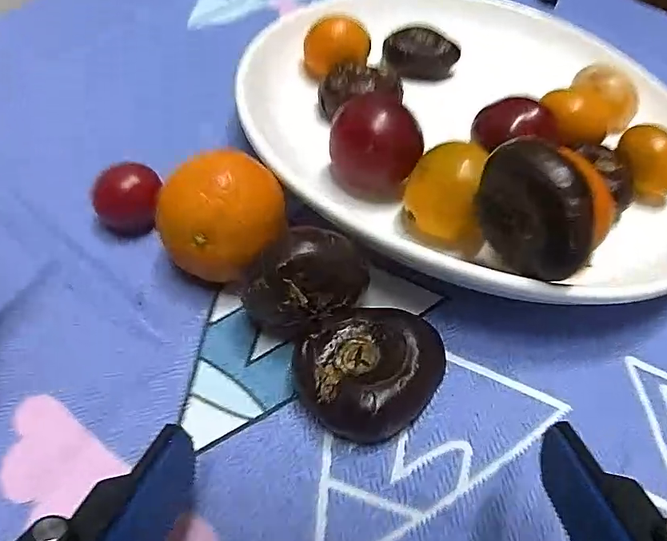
In three-dimensional space, how far apart are pixel 406,443 and pixel 536,157, in cm? Leave out the unit.
9.5
Camera distance of pixel 666,72, in cm? Leave out the unit.
34.1
Who's closer to the camera, pixel 348,321 or pixel 302,26?
pixel 348,321
Pixel 489,173 is how far from the camera, in cm? Leave out the unit.
14.7
What's the distance to pixel 536,157 from the camera position, in cm? Leave out the unit.
13.3
How far away does pixel 255,371 sit from the point where this was shot, in cm? Leave out the unit.
15.9
What depth would a depth sensor at the camera report for pixel 406,443, in cm? Leave out the unit.
14.4
